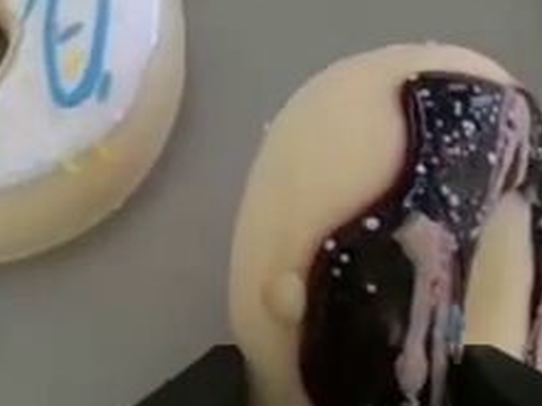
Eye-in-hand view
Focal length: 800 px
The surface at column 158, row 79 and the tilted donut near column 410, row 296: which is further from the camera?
surface at column 158, row 79
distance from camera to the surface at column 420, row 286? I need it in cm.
9.6
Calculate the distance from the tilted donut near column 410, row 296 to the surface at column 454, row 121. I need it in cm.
2.4
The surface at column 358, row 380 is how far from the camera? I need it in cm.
9.6
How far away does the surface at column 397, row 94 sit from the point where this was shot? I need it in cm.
10.4
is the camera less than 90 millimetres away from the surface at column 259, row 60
no
